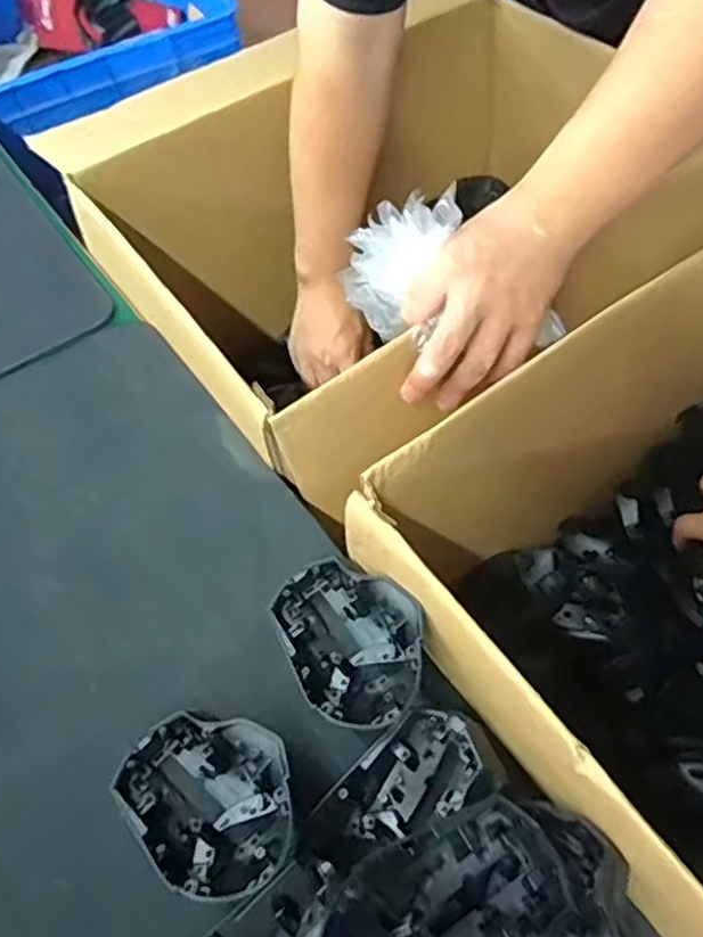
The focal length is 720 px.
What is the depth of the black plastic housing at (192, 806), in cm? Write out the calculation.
Endpoints: (200, 714), (200, 901)
Actual span ≈ 9.4 cm
Span in the image = 901 - 714 = 187 px
Depth = focal length · actual span / span in the image = 720 · 9.4 / 187 = 36.2 cm
